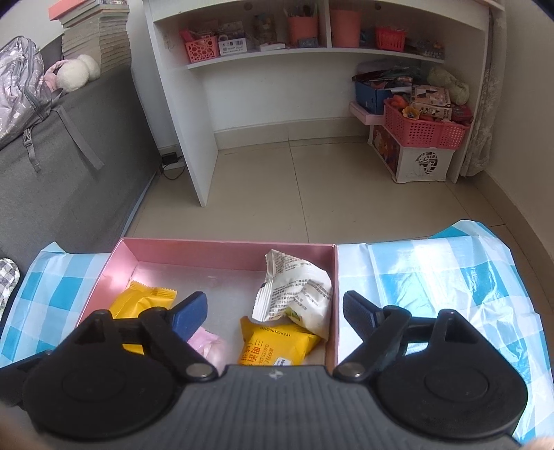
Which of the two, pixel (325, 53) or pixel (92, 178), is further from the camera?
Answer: pixel (325, 53)
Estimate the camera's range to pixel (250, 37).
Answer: 698 mm
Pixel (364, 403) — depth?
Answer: 44 mm
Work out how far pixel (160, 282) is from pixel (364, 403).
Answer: 276 mm
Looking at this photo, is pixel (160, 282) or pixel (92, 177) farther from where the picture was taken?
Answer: pixel (92, 177)
